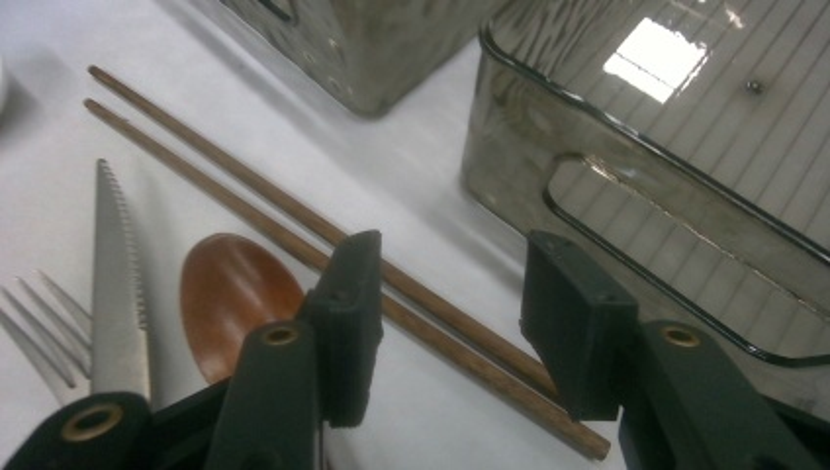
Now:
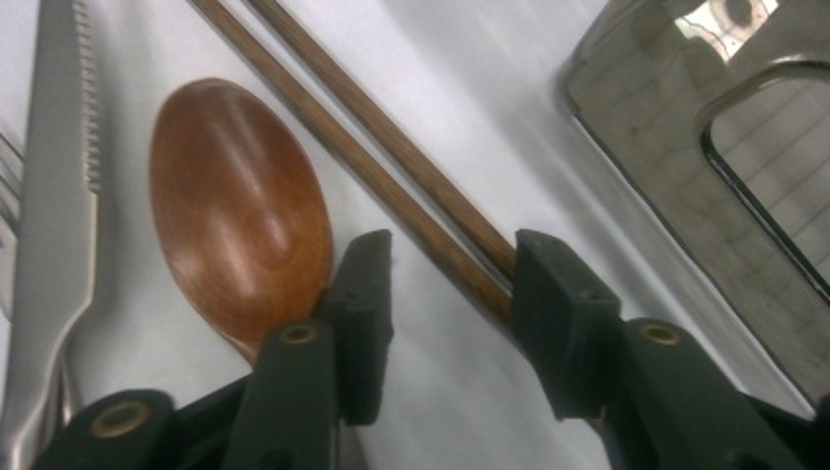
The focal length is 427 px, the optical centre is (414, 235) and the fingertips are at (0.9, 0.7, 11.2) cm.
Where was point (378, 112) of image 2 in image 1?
[337, 230]
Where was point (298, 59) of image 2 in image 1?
[274, 206]
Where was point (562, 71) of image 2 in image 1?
[461, 173]
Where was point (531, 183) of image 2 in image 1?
[458, 255]
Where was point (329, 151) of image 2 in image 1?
[307, 266]
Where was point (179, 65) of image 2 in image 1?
[191, 229]
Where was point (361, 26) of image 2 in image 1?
[314, 174]
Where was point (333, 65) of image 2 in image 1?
[299, 205]
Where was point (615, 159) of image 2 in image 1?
[514, 225]
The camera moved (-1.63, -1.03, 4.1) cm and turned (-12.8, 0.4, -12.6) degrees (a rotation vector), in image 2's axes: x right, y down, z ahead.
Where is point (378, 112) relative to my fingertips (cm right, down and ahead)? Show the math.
Same point in image 1: (337, 230)
Lens distortion: small
Without the rotation = (337, 230) rotated by (12.8, -0.4, 12.6) degrees = (345, 116)
Shift in x = 345 - 378 = -33 px
Pixels from centre = 345 - 414 = -69 px
Depth = (focal length × move right - pixels from centre × move ahead) / shift = (427 × (-1.63) - (-69) × 4.1) / (-33) = (-696.01 - (-282.9)) / (-33) = -413.11 / (-33) = 12.5 cm
Right of the camera = (x - centre x) × depth / focal length = (378 - 414) × 12.5 / 427 = -1.1 cm
Down from the camera = (y - centre y) × depth / focal length = (112 - 235) × 12.5 / 427 = -3.6 cm
From the fingertips = (right, down, depth) - fingertips = (-1.1, -3.6, 12.5) - (0.9, 0.7, 11.2) = (-2.0, -4.3, 1.3) cm
Between the fingers? no
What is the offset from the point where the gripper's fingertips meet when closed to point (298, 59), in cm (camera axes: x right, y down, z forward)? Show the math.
Same point in image 1: (274, 206)
Lens distortion: small
Without the rotation = (274, 206) rotated by (12.8, -0.4, 12.6) degrees = (285, 75)
Shift in y = 75 - 59 = 16 px
Pixels from centre = 75 - 235 = -160 px
Depth = (focal length × move down - pixels from centre × move ahead) / shift = (427 × (-1.03) - (-160) × 4.1) / 16 = (-439.81 - (-656)) / 16 = 216.19 / 16 = 13.5 cm
Right of the camera = (x - centre x) × depth / focal length = (298 - 414) × 13.5 / 427 = -3.7 cm
Down from the camera = (y - centre y) × depth / focal length = (59 - 235) × 13.5 / 427 = -5.6 cm
From the fingertips = (right, down, depth) - fingertips = (-3.7, -5.6, 13.5) - (0.9, 0.7, 11.2) = (-4.6, -6.3, 2.3) cm
Between the fingers? no
